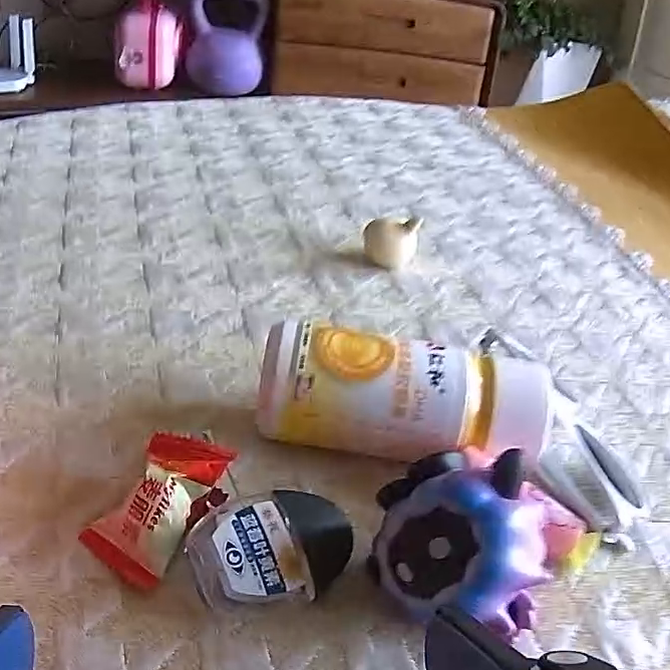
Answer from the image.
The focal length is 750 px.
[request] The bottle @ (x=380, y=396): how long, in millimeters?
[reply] 107 mm
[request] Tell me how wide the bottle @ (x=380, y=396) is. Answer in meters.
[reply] 0.044 m
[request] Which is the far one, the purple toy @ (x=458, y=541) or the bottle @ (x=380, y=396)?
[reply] the bottle
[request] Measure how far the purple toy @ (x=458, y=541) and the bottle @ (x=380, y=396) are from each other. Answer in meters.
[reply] 0.072 m
